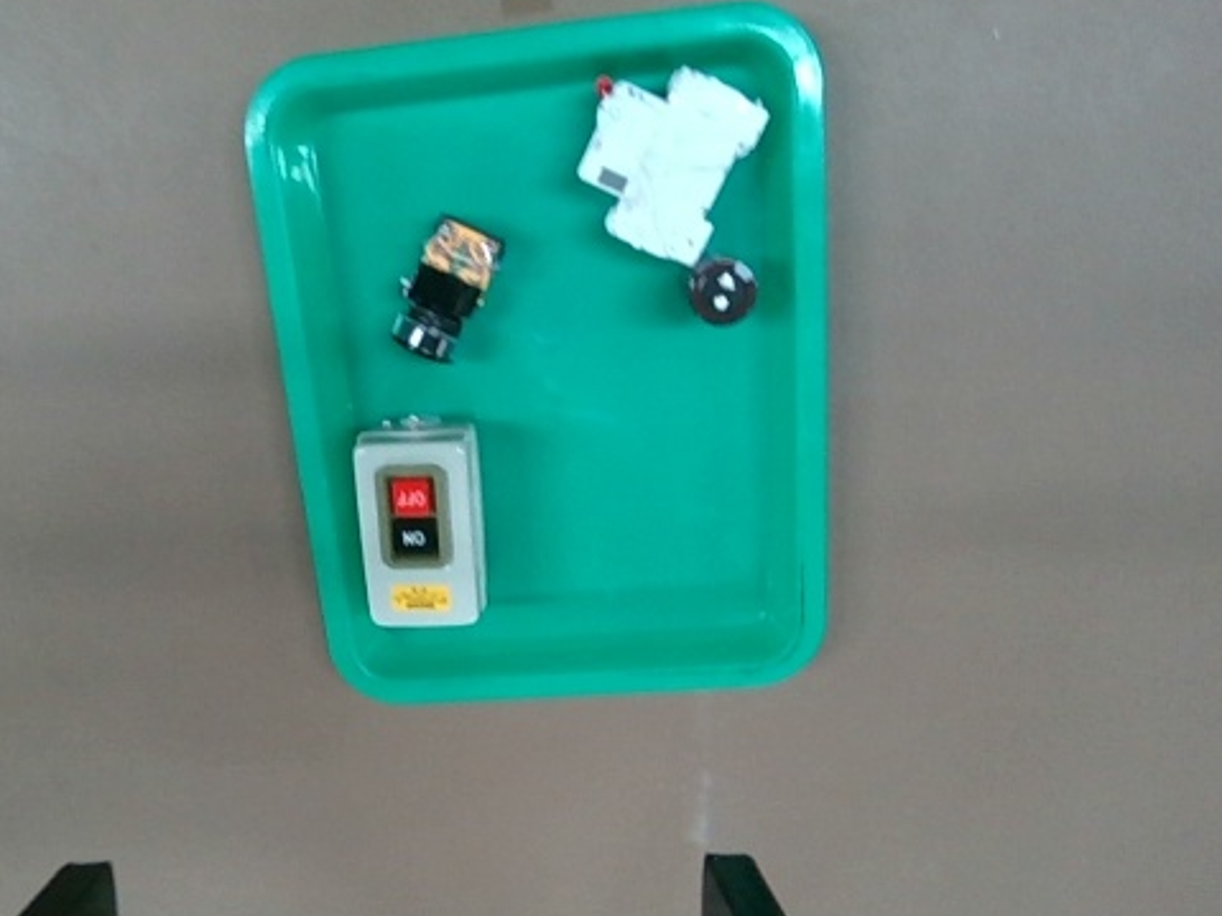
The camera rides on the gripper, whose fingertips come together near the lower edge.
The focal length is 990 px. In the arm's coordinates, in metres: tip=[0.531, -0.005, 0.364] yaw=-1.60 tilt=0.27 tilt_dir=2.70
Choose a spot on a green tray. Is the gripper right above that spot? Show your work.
Green tray: at (654, 440)
Going straight down, the gripper lands at: (533, 389)
Gap right in the image ~ 0.063 m
Gap up in the image ~ -0.026 m
Image right, in the arm's axes = (cos(yaw), sin(yaw)) = (cos(-1.60), sin(-1.60)) = (-0.029, -1.000)
Image up, in the arm's axes = (-sin(yaw), cos(yaw)) = (1.000, -0.029)
Move = gap right * image right + gap up * image up = 0.063 * (-0.029, -1.000) + (-0.026) * (1.000, -0.029) = (-0.028, -0.062) m
New position = tip + move = (0.531, -0.005) + (-0.028, -0.062) = (0.503, -0.067) m
Distance to move = sqrt((-0.028)**2 + (-0.062)**2) = 0.068 m
Lined up (within 0.02 m)? 0.068 >= 0.02, so no
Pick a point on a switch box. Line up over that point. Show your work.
Switch box: at (422, 465)
Going straight down, the gripper lands at: (533, 389)
Gap right in the image ~ -0.050 m
Gap up in the image ~ -0.025 m
Image right, in the arm's axes = (cos(yaw), sin(yaw)) = (cos(-1.60), sin(-1.60)) = (-0.029, -1.000)
Image up, in the arm's axes = (-sin(yaw), cos(yaw)) = (1.000, -0.029)
Move = gap right * image right + gap up * image up = -0.050 * (-0.029, -1.000) + (-0.025) * (1.000, -0.029) = (-0.024, 0.051) m
New position = tip + move = (0.531, -0.005) + (-0.024, 0.051) = (0.507, 0.046) m
Distance to move = sqrt((-0.024)**2 + 0.051**2) = 0.056 m
Lined up already (within 0.02 m)? 0.056 >= 0.02, so no
